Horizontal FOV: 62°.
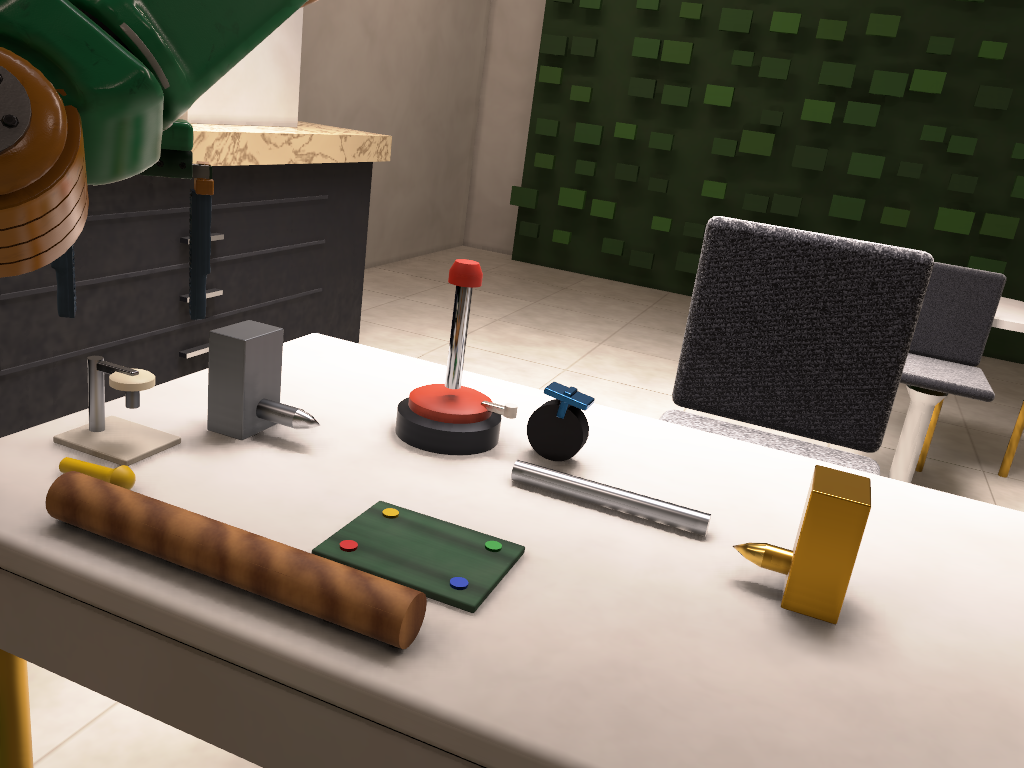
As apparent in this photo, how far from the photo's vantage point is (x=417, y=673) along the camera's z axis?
2.059 ft

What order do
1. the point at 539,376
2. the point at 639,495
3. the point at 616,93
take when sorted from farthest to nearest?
the point at 616,93 > the point at 539,376 > the point at 639,495

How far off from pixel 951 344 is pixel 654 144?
322.8 cm

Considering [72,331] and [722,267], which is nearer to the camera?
[722,267]

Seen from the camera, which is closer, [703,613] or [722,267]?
[703,613]

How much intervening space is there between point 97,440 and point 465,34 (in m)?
5.771

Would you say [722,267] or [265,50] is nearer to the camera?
[722,267]

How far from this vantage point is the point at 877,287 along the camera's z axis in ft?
5.959

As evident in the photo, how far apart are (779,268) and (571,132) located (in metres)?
4.567

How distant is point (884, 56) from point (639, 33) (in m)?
1.577

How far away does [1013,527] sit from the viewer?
1.030 m

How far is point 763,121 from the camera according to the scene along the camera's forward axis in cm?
556.1

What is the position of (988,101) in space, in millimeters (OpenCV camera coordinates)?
(2834, -1680, 5077)

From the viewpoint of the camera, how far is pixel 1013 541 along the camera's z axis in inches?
39.01

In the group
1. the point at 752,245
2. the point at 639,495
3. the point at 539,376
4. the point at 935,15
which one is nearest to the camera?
the point at 639,495

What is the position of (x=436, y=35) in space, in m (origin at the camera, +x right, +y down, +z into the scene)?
(-0.504, -2.326, 5.698)

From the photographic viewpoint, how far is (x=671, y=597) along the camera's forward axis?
775 mm

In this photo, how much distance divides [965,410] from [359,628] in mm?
4338

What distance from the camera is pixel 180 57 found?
368mm

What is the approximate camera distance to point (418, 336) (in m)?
4.227

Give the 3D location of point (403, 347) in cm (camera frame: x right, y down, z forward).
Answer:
(-51.0, -17.2, 401.7)

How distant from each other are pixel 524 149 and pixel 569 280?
116.9 cm

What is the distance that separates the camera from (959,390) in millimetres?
2792
